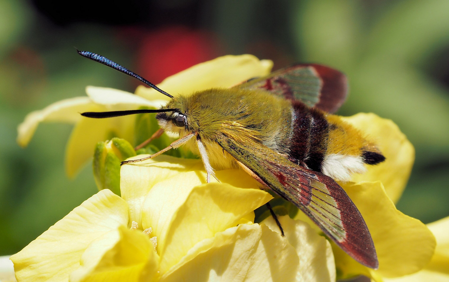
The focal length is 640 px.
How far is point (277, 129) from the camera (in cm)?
7.7
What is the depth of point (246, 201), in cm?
6.6
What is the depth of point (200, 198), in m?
0.064
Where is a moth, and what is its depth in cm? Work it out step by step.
Location: (278, 143)
Opposite edges: (78, 51), (372, 239)
Size in the image = sqrt((372 - 78)**2 + (239 - 51)**2) = 349 px
True size ~ 4.2 cm
Depth = focal length * true size / size in the image = 640 * 4.2 / 349 = 7.7 cm
